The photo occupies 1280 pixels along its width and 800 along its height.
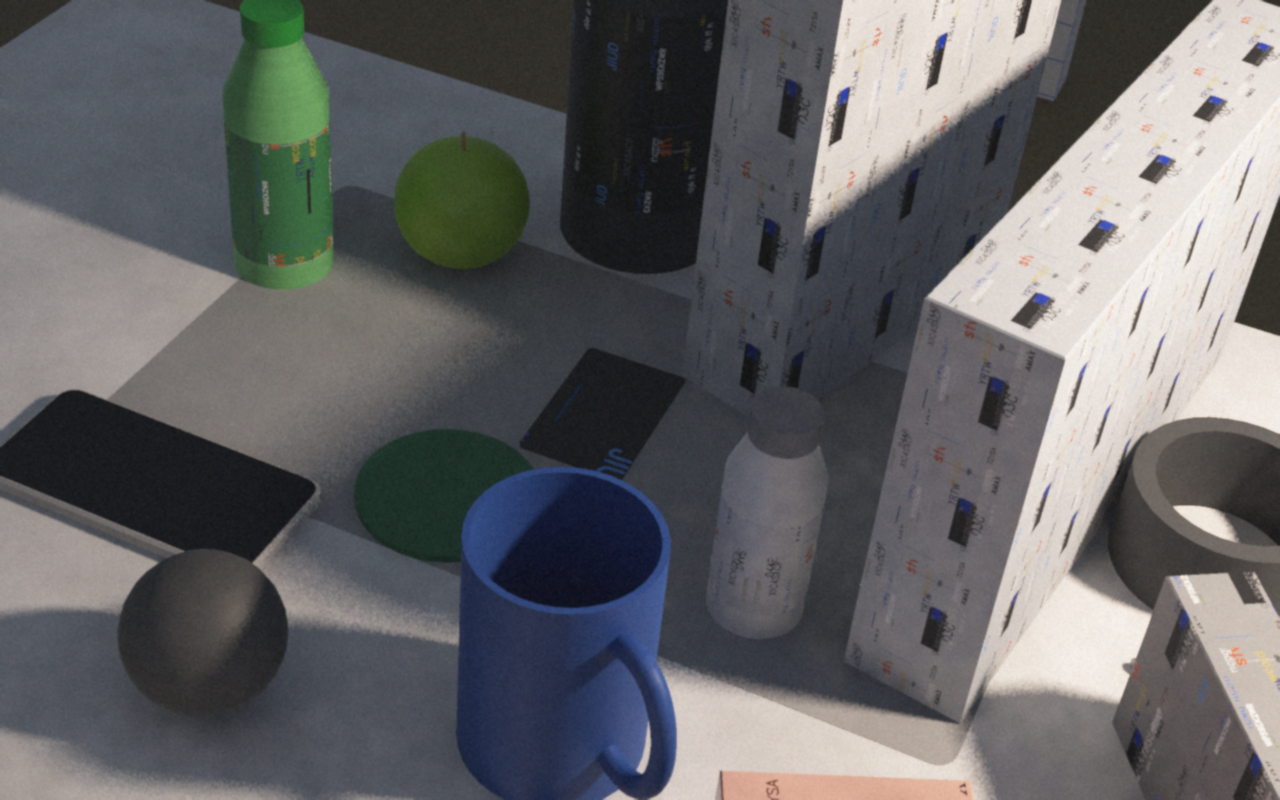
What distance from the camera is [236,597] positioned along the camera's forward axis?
2.415 feet

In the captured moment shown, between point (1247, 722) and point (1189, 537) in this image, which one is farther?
point (1189, 537)

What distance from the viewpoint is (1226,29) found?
86.7 cm

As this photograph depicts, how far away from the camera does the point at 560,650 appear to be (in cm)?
68.8

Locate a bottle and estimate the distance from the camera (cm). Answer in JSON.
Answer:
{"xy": [278, 151], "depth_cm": 93.2}

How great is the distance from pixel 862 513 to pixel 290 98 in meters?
0.34

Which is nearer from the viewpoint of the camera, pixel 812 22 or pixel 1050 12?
pixel 812 22

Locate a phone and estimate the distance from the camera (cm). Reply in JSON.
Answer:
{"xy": [152, 481], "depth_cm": 85.8}

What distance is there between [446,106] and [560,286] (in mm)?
187

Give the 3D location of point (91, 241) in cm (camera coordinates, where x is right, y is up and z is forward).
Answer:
(-29.1, 8.4, 100.6)

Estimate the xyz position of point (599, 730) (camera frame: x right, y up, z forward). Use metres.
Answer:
(-0.015, -0.126, 0.723)

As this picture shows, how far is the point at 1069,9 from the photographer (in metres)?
2.56

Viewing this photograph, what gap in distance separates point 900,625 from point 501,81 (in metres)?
1.89

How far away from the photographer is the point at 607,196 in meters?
1.00

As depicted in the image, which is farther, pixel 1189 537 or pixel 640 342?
pixel 640 342

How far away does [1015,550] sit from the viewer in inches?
29.13

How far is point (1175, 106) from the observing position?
810 mm

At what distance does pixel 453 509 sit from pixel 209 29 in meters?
0.46

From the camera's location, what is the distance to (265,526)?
33.17 inches
